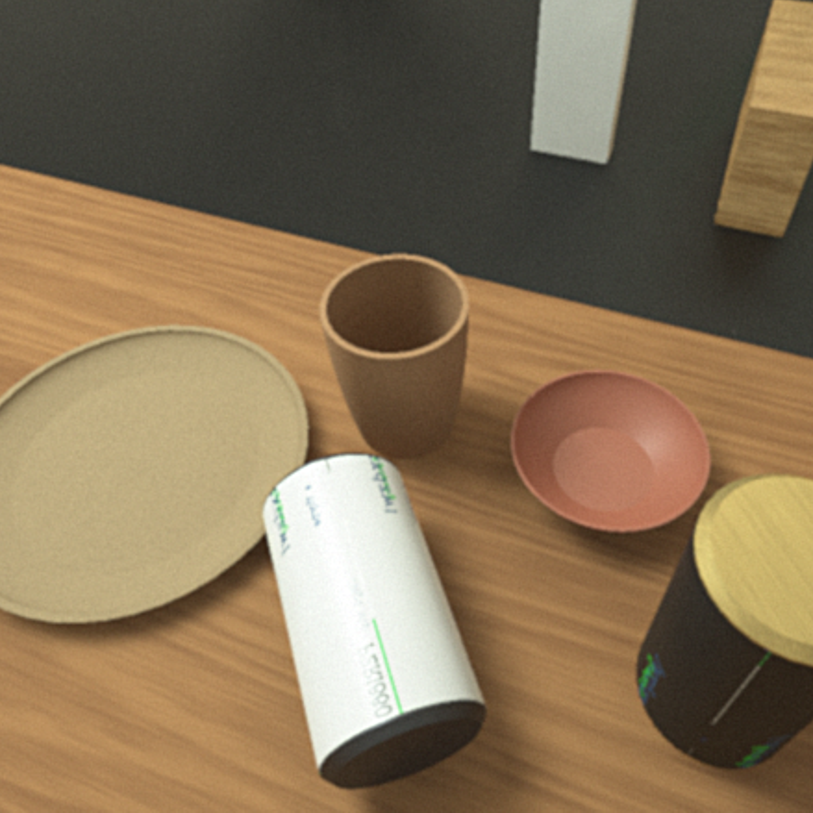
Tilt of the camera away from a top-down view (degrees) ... 39°
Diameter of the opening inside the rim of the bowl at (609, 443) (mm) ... 96 millimetres
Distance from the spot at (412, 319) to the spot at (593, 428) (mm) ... 116 millimetres
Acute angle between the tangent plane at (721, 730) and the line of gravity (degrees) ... 0°
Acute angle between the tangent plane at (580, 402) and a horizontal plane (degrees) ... 41°
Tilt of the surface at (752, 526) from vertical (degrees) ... 90°
